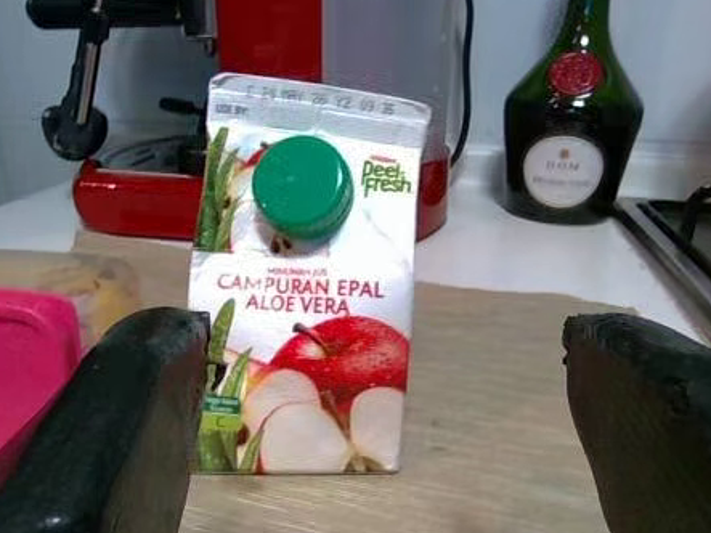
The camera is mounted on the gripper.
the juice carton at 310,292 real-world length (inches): 5
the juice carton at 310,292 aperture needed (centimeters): 7
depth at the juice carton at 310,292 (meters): 0.19
